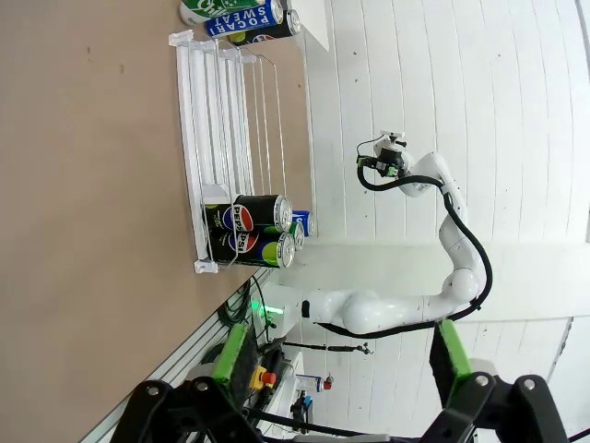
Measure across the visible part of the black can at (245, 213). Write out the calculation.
True size ≈ 13.5 cm
Opposite edges: (206, 213), (291, 213)
Size in the image = 291 - 206 = 85 px
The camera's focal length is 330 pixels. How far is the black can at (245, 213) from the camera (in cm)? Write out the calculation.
Depth = focal length × true size / size in the image = 330 × 13.5 / 85 = 52.4 cm
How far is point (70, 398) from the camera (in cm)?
27.6
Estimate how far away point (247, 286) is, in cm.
99.3
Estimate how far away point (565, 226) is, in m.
1.701
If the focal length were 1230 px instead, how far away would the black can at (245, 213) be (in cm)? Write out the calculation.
Depth = focal length × true size / size in the image = 1230 × 13.5 / 85 = 195.4 cm
